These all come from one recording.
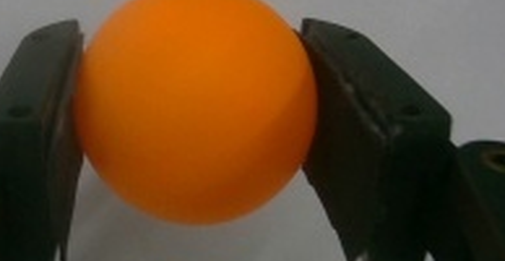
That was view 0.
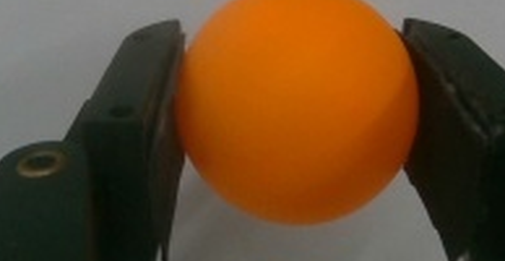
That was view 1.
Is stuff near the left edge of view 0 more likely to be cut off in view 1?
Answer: No.
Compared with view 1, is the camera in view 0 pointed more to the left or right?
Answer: Right.
